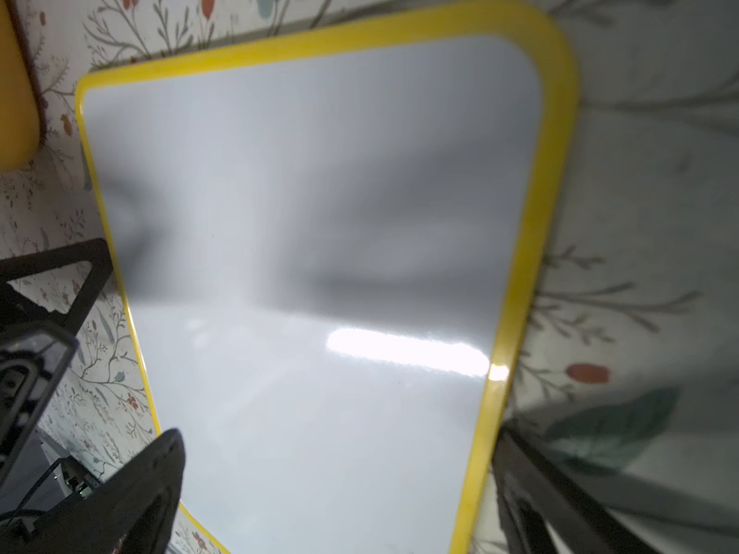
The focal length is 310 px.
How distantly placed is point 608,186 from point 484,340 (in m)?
0.044

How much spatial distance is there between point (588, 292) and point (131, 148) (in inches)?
7.29

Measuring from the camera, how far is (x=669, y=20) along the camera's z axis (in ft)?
0.195

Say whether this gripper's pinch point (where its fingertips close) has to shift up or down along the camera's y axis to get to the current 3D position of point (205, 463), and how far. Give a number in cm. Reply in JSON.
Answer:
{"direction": "down", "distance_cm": 7.1}

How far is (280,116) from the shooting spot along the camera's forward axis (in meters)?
0.098

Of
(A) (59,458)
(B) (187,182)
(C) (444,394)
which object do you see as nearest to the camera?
(C) (444,394)

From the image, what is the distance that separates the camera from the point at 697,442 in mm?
78

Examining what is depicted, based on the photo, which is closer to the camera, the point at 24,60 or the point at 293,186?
the point at 293,186

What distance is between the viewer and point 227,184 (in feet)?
0.382

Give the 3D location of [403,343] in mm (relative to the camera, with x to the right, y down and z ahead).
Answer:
(10, 20, 103)

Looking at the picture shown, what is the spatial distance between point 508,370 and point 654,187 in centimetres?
5.1

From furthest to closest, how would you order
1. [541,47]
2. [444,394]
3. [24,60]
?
[24,60]
[444,394]
[541,47]

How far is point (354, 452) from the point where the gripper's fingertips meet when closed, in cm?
3.9

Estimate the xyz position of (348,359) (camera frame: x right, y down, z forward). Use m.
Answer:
(-0.008, 0.028, 0.116)

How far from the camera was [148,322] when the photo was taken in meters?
0.183

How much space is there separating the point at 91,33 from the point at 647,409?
0.783ft

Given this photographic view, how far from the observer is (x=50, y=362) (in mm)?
101

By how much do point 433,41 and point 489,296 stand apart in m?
0.060

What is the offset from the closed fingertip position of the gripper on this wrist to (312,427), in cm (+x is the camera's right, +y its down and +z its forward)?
(-1.8, 1.3, 4.2)

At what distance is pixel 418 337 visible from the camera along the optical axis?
10.0cm

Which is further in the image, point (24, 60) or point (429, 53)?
point (24, 60)

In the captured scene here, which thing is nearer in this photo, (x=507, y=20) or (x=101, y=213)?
(x=507, y=20)

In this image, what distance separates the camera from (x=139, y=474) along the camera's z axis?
0.071 meters

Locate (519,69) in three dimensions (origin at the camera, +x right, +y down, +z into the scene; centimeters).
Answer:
(3.2, -4.2, 7.0)

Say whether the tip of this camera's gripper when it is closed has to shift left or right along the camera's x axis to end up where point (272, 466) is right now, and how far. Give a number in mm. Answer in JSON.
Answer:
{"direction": "left", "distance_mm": 44}

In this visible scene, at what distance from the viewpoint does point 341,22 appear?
82 mm

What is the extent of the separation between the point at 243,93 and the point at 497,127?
8.1cm
